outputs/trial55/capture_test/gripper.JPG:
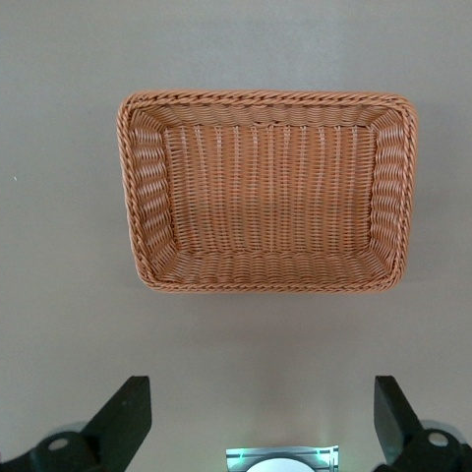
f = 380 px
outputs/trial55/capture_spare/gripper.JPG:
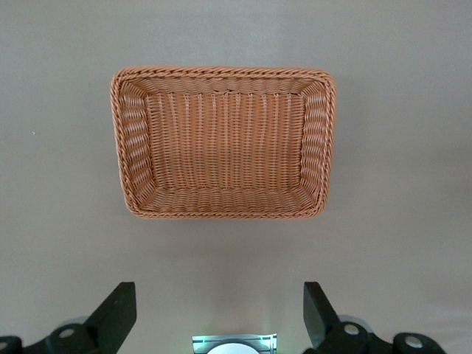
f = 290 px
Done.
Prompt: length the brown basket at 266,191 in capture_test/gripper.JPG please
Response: about 34.2 cm

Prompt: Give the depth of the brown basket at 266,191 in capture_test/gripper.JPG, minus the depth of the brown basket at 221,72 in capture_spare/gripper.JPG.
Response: 9.0 cm

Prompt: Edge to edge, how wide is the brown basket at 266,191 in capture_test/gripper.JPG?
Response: about 23.9 cm

